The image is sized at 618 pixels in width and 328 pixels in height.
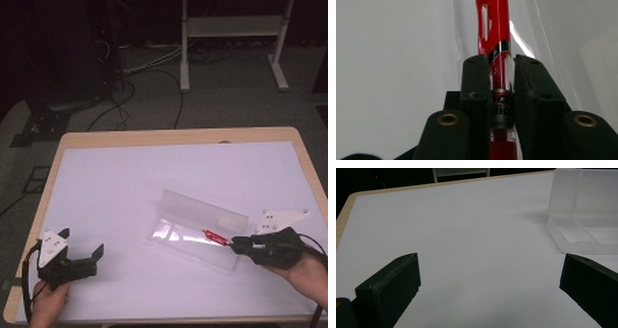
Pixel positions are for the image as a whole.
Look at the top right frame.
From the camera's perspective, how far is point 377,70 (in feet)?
0.725

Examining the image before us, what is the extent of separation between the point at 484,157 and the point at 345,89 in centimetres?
17.4

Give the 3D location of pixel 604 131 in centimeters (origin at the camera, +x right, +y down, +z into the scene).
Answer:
(3.0, 1.2, 6.5)

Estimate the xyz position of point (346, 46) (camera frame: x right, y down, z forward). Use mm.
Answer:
(-115, -30, 233)

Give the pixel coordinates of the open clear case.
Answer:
[607, 50]

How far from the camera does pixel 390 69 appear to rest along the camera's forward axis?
8.71 inches

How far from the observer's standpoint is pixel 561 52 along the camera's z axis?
21.8 centimetres

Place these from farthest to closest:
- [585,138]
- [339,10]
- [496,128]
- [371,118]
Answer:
[339,10] → [371,118] → [496,128] → [585,138]

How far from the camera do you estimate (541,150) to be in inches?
2.94

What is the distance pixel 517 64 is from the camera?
91mm

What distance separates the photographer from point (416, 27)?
241 millimetres

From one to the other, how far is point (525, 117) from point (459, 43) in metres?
0.159

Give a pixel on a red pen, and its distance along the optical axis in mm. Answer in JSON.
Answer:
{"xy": [494, 10], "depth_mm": 108}

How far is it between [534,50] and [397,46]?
0.120m

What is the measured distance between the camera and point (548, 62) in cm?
22.3

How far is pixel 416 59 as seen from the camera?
22.6cm

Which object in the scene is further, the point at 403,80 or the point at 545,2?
the point at 545,2

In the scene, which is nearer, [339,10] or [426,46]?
[426,46]
